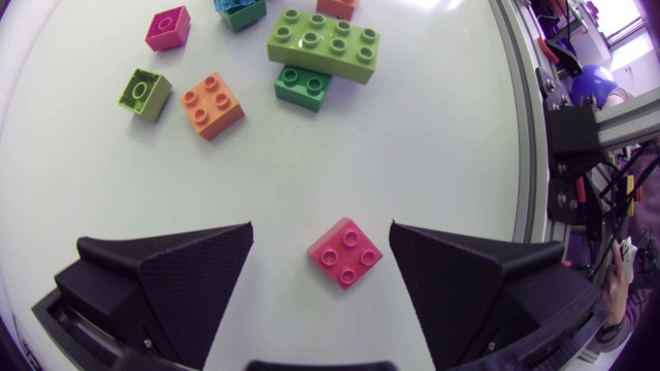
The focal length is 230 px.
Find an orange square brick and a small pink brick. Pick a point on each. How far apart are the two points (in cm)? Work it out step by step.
Orange square brick: at (209, 103), depth ~ 13.0 cm
Small pink brick: at (344, 253), depth ~ 12.4 cm
Offset across the image ~ 11.9 cm
Depth offset = 13.0 - 12.4 = 0.6 cm
Distance = sqrt(offset across the image**2 + depth offset**2) = sqrt(11.9**2 + 0.6**2) = 11.9 cm
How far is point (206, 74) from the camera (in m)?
0.151
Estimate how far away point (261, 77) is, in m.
0.155
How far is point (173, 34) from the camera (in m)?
0.134
